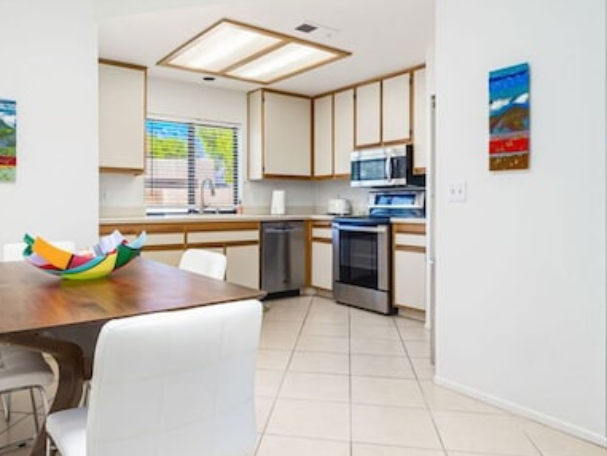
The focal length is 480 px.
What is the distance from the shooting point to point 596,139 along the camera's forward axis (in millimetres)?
2102

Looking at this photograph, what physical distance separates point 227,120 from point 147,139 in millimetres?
941

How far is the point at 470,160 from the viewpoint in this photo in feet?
8.47

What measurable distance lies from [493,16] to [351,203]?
3.12 metres

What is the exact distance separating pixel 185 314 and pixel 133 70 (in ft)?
12.2

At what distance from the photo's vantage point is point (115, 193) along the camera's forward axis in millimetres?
4324

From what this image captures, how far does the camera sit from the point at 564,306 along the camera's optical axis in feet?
7.38

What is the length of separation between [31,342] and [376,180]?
147 inches

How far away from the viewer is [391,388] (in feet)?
9.00

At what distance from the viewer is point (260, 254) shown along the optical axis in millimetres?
4780

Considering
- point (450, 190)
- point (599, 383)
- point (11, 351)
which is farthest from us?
point (450, 190)

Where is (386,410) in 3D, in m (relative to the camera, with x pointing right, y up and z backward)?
(0.40, -0.90, -2.45)

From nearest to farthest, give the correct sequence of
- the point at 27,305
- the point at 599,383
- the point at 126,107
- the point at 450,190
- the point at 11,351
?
the point at 27,305 < the point at 11,351 < the point at 599,383 < the point at 450,190 < the point at 126,107

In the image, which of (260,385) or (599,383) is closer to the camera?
(599,383)

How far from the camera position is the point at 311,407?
246cm

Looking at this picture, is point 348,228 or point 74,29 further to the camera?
point 348,228

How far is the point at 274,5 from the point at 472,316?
2203 mm

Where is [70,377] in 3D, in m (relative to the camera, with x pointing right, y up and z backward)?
(-0.72, -0.46, -1.45)

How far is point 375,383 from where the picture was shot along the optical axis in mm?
2804

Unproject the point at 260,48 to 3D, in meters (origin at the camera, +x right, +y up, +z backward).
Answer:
(-0.35, 1.44, -3.74)

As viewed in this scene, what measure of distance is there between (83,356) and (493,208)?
200 centimetres

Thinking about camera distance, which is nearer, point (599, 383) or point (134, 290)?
point (134, 290)

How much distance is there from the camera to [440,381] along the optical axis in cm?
280
